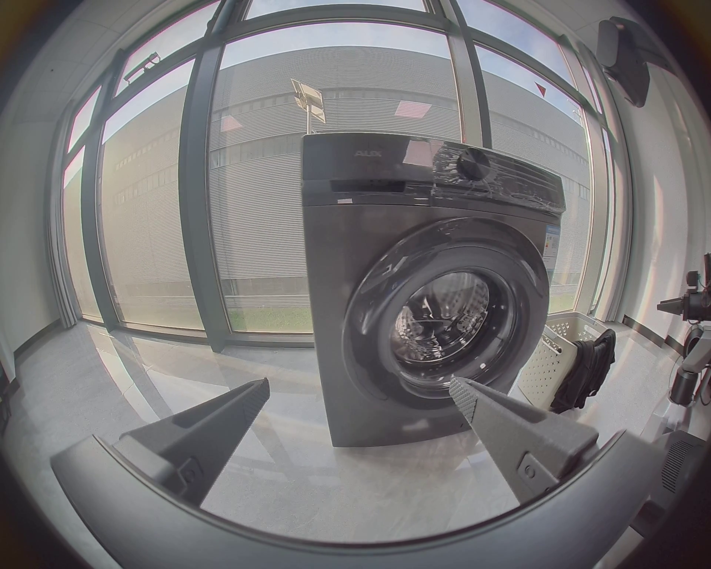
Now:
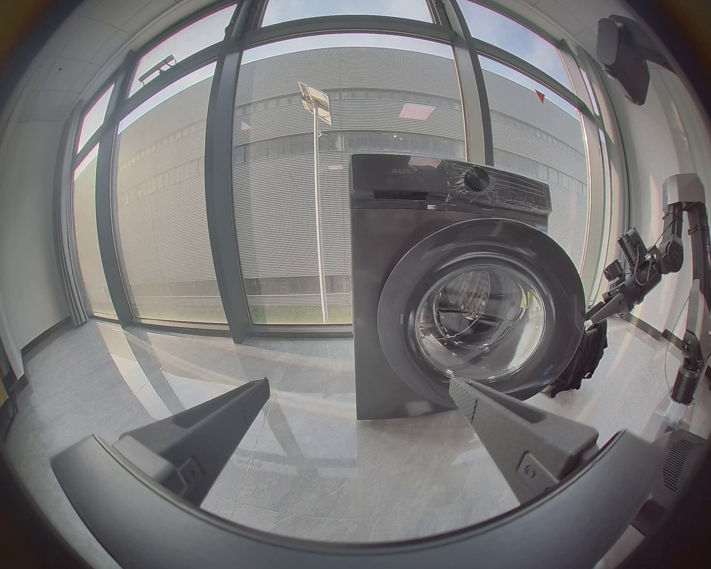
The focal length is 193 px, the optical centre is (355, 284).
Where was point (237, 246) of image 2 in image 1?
[214, 250]
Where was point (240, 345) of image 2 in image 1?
[218, 354]
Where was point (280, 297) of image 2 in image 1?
[260, 304]
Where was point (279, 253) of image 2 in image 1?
[257, 257]
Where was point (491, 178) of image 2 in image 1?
[492, 165]
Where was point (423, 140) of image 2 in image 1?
[414, 132]
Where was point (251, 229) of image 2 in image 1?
[229, 231]
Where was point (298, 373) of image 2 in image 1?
[274, 389]
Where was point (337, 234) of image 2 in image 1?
hidden
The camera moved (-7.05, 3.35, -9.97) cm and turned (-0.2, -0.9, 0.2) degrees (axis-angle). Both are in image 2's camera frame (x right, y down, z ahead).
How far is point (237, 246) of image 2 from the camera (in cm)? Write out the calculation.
Match in image 1: (214, 250)
Lens distortion: too large to triangulate
Depth by eye ≈ 106.2 cm
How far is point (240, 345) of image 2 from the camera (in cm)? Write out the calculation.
Match in image 1: (218, 354)
Lens distortion: too large to triangulate
Depth by eye ≈ 108.5 cm
